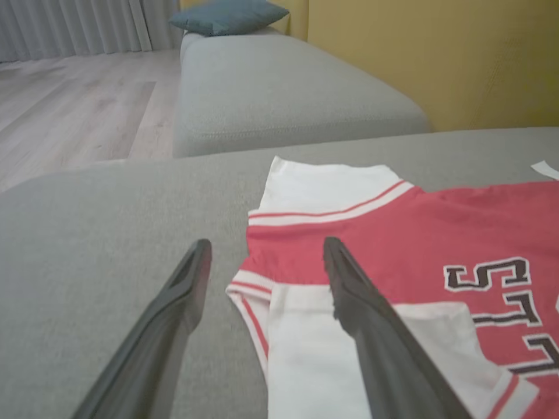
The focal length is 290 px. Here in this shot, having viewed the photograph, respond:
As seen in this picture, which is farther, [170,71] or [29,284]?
[170,71]

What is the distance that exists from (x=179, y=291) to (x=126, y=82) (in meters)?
2.471

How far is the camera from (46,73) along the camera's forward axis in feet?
7.729

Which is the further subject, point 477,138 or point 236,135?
point 236,135

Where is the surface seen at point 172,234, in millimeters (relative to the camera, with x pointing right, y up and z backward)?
(-95, -22, -247)

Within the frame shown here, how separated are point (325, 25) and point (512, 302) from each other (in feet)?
4.295

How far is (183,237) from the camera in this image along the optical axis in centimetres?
24.2

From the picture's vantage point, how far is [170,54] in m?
2.839

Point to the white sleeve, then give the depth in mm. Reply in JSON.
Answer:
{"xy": [312, 348], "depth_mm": 160}

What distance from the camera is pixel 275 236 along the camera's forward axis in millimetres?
237

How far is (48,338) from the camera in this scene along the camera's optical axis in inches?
6.73

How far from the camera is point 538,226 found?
0.249 m

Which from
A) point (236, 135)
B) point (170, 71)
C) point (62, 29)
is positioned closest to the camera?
point (236, 135)

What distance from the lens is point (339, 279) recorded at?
85 millimetres

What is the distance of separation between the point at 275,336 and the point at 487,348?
12.8 centimetres

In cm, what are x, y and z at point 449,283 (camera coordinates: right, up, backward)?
(12.2, -5.3, -20.5)

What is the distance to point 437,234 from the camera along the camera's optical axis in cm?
24.1

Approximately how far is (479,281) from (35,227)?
15.34 inches
